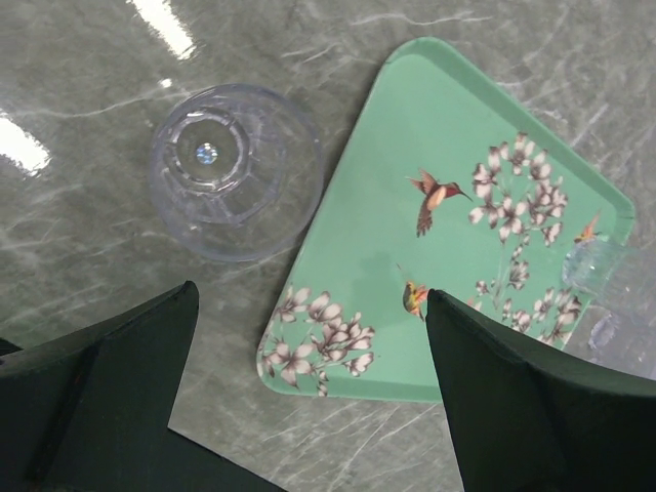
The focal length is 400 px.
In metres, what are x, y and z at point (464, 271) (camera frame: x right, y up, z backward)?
(0.143, -0.023, -0.414)

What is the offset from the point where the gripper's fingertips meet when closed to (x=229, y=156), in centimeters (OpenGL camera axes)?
(-5.9, 7.9, -11.9)

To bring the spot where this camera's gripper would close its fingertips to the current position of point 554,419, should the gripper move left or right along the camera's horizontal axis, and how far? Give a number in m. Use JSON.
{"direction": "right", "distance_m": 0.044}

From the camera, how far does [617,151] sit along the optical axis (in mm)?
472

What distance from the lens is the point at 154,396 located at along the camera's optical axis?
114mm

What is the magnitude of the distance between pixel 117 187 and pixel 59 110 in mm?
50

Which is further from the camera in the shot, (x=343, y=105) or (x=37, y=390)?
(x=343, y=105)

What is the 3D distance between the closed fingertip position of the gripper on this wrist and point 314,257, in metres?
0.176

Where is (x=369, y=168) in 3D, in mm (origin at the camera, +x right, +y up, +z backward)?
(34, 63, -318)

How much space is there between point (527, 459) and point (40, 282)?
0.896 ft

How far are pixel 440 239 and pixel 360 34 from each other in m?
0.194

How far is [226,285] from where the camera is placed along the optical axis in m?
0.303

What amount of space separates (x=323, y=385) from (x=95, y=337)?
0.996 ft

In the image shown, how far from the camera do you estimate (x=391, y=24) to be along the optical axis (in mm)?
286

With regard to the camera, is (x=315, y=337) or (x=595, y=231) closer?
(x=315, y=337)

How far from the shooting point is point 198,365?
1.040 ft

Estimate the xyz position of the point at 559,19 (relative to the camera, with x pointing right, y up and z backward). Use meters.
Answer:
(0.209, 0.205, -0.356)

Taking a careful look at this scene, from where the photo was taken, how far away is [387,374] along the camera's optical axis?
420mm

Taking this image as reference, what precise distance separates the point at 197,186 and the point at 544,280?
427 mm

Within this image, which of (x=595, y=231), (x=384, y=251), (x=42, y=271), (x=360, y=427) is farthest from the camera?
(x=595, y=231)

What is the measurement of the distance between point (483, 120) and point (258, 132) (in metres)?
0.205

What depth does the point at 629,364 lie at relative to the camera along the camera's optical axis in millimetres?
741

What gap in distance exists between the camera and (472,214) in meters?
0.389

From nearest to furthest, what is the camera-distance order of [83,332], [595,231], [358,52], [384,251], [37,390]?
[37,390] < [83,332] < [358,52] < [384,251] < [595,231]

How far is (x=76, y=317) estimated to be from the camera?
0.261 meters

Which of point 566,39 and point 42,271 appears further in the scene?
point 566,39

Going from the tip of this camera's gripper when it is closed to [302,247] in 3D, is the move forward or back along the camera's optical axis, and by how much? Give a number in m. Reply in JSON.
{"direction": "forward", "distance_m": 0.160}
